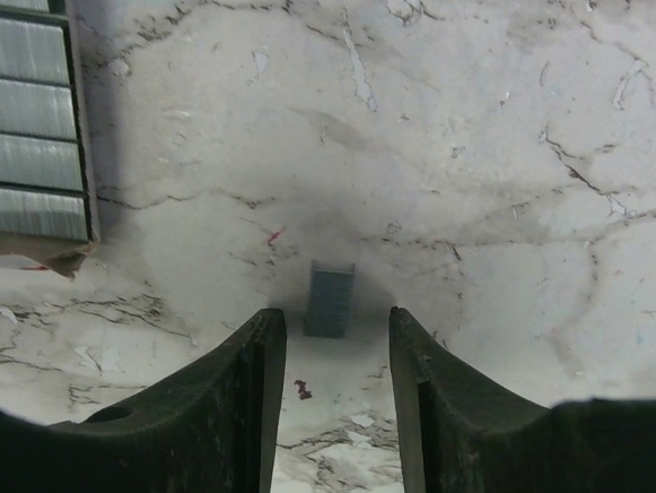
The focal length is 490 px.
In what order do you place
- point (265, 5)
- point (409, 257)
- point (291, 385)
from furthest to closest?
1. point (291, 385)
2. point (409, 257)
3. point (265, 5)

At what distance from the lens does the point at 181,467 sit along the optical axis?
0.06 metres

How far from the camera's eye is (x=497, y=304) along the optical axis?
15.1 centimetres

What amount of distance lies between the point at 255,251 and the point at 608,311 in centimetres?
11.3

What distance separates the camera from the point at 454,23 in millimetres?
111

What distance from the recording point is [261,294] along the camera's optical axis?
0.488 feet

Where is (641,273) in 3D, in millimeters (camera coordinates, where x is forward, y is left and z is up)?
(144, -96, -8)

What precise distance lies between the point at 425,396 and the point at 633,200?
0.09m

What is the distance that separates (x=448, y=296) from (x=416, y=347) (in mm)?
48

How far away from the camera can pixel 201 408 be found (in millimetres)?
76

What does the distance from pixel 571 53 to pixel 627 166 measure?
3.6cm

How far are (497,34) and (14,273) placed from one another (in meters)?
0.15

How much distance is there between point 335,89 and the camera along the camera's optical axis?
119 millimetres

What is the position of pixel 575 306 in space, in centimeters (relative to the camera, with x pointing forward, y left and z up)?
(15.1, -7.9, -1.9)

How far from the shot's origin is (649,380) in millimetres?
167

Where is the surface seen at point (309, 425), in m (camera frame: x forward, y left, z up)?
(0.177, 0.006, -0.065)

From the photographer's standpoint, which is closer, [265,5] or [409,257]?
[265,5]

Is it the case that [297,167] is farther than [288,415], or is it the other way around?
[288,415]

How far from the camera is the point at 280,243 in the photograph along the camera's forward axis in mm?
140

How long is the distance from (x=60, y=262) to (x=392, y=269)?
89 millimetres

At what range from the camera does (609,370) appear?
16.4 centimetres

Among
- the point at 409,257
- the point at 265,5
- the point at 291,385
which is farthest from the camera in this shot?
the point at 291,385
